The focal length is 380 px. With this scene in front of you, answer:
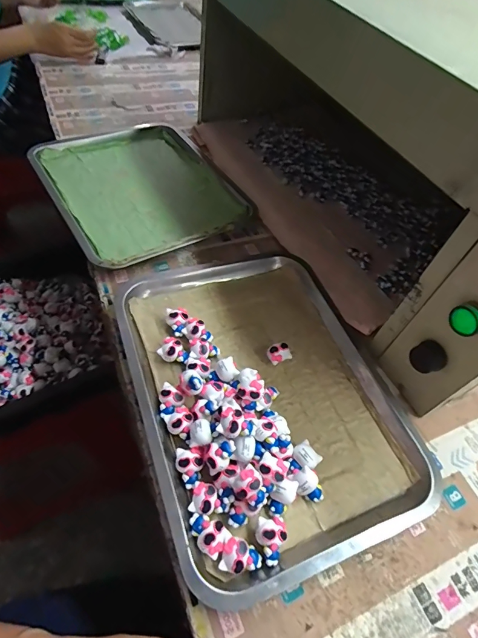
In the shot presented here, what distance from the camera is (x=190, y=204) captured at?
0.582 metres

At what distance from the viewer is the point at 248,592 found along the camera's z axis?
0.967ft

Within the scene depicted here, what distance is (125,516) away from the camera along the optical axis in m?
0.956

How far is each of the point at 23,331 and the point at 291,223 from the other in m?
0.444

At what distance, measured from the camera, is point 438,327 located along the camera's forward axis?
36.8 centimetres

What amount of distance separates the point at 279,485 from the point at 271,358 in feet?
0.453

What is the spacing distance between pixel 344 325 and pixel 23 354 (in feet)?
1.560

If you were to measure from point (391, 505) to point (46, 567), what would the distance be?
911 millimetres

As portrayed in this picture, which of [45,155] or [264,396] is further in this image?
[45,155]

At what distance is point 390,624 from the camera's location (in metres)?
0.312

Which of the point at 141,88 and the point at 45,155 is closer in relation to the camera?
the point at 45,155

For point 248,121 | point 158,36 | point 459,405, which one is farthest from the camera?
point 158,36

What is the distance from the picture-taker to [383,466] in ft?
1.255

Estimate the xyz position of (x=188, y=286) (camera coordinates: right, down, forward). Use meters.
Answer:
(-0.064, -0.041, 0.477)

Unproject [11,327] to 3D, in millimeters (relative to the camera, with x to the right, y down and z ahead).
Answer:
(-358, 13, 596)

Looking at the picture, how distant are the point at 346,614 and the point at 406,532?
0.092 m

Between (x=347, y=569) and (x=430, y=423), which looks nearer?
(x=347, y=569)

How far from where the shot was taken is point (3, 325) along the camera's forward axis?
59.7cm

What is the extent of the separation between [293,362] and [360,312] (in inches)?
4.47

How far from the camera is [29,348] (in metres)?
0.580

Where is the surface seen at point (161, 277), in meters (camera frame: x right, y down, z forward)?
(-0.097, -0.052, 0.473)

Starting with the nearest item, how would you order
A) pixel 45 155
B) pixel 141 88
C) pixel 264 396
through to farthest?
pixel 264 396 → pixel 45 155 → pixel 141 88

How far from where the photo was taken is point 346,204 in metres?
0.620
